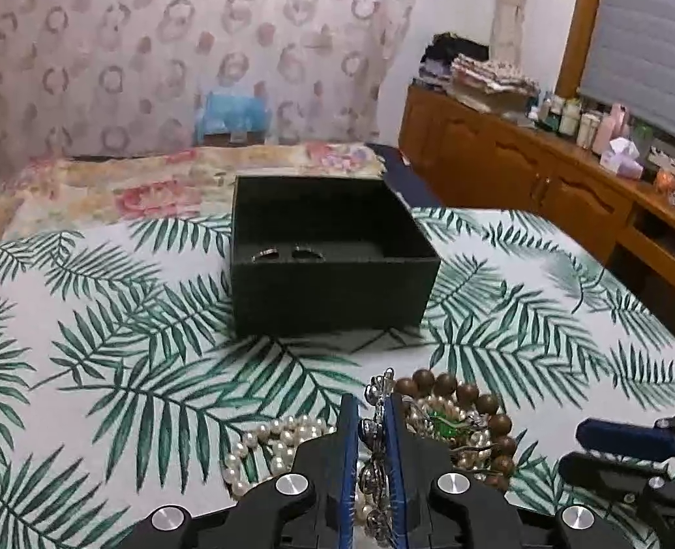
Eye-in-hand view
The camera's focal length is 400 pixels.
Work out how far the black box located at x=330, y=280 is from the camera's viewpoint.
A: 23.4 centimetres
B: 41.1 centimetres
A
I'd like the distance from the camera to the spot at x=304, y=519.
A: 7.1 centimetres
B: 3.9 centimetres
A
Compare the wooden dresser located at x=535, y=169 with the bed located at x=47, y=332: which one is closer to the camera?
A: the wooden dresser
B: the bed
B
closer one? the spot at x=295, y=354 / the spot at x=355, y=24
A: the spot at x=295, y=354
B: the spot at x=355, y=24
A
please estimate depth for the spot at x=595, y=74
A: 307.7 centimetres
B: 147.1 centimetres
C: 70.3 centimetres
B
which one closer to camera, the spot at x=105, y=57 or the spot at x=499, y=363?
A: the spot at x=499, y=363
B: the spot at x=105, y=57
A
Find the real distance, not the image one, between the wooden dresser located at x=535, y=169 and the spot at x=499, y=363.
A: 70.9 centimetres
B: 275.3 centimetres
C: 139.7 centimetres
D: 542.5 centimetres
C
